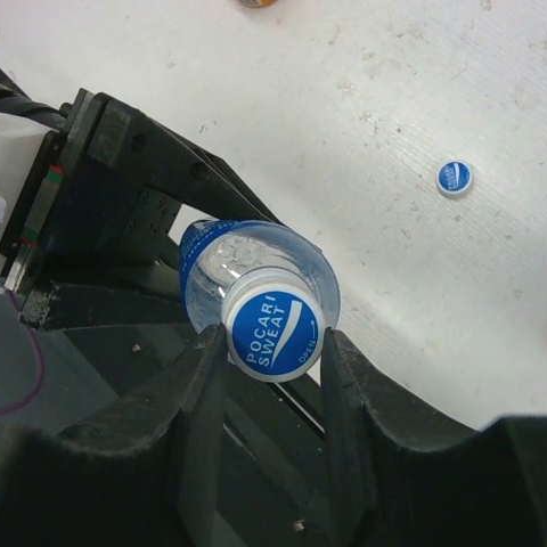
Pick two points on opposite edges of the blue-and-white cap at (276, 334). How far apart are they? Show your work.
Actual size ≈ 3.4 cm
Opposite edges: (261, 268), (287, 380)
Apparent size = sqrt((287 - 261)^2 + (380 - 268)^2) = 115 px
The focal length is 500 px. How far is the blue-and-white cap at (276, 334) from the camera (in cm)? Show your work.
Distance = focal length * actual size / apparent size = 500 * 3.4 / 115 = 14.8 cm
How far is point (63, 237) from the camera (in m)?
0.185
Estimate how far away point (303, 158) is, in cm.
47.2
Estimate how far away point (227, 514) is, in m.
0.489
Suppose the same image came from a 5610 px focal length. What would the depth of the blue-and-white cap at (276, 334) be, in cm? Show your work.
Distance = focal length * actual size / apparent size = 5610 * 3.4 / 115 = 165.9 cm
